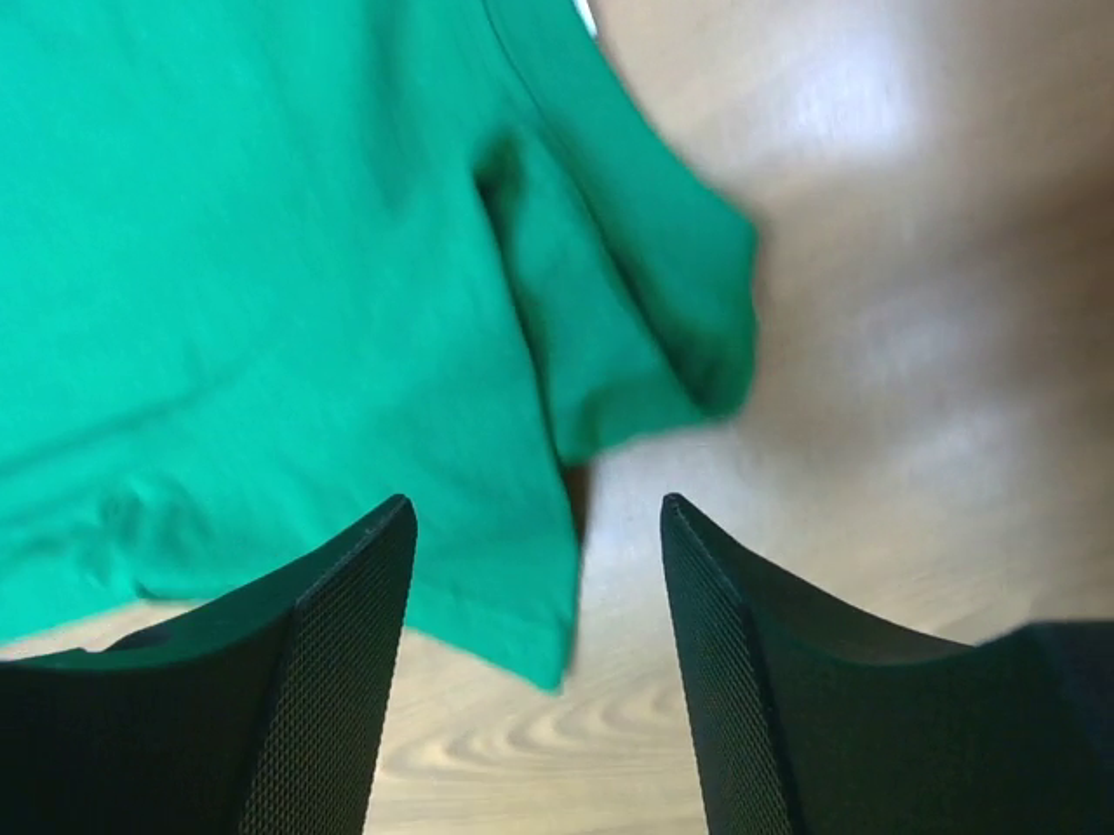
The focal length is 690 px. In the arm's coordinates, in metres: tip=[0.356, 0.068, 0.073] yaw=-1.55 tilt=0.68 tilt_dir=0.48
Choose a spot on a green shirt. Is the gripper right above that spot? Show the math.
Green shirt: at (342, 253)
Going straight down, the gripper lands at: (600, 444)
Error right in the image ~ -0.082 m
Error up in the image ~ 0.053 m
Image right, in the arm's axes = (cos(yaw), sin(yaw)) = (cos(-1.55), sin(-1.55)) = (0.021, -1.000)
Image up, in the arm's axes = (-sin(yaw), cos(yaw)) = (1.000, 0.021)
Move = error right * image right + error up * image up = -0.082 * (0.021, -1.000) + 0.053 * (1.000, 0.021) = (0.051, 0.083) m
Goal = tip + move = (0.356, 0.068) + (0.051, 0.083) = (0.407, 0.151) m
Distance to move = sqrt(0.051**2 + 0.083**2) = 0.097 m
Lined up (within 0.02 m)? 0.097 >= 0.02, so no
